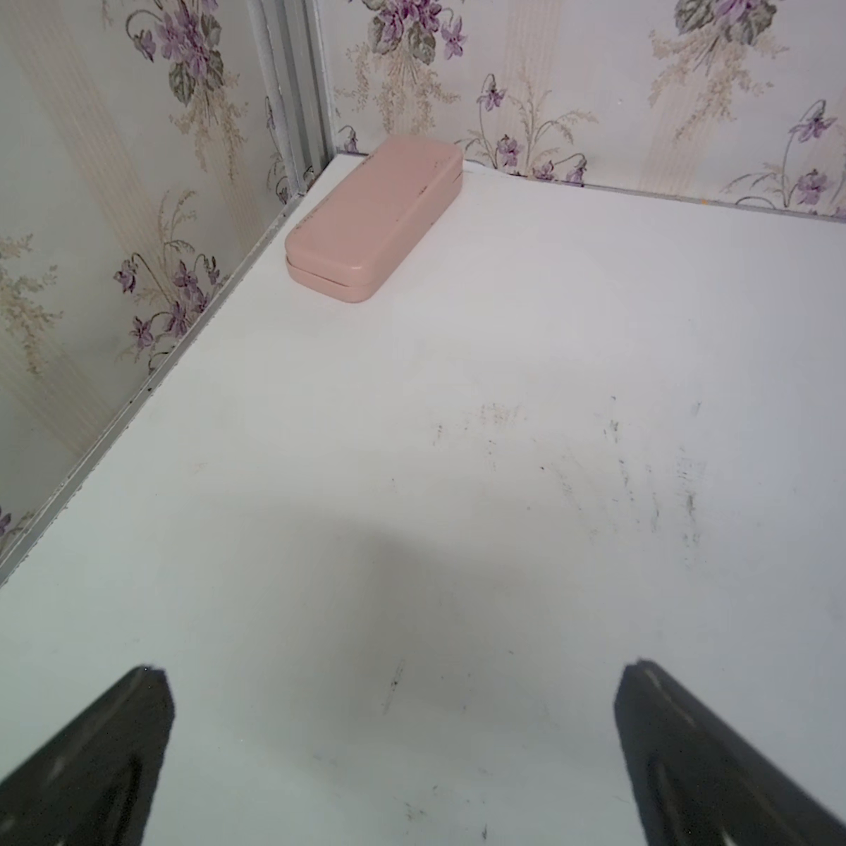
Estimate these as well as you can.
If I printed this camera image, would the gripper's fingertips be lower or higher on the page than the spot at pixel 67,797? Higher
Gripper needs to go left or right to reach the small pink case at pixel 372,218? Left
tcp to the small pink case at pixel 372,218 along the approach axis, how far 11.3 inches
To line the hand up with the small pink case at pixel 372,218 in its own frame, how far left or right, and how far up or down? Left: 0.6 inches and up: 2.1 inches
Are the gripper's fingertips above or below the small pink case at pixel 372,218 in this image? Below
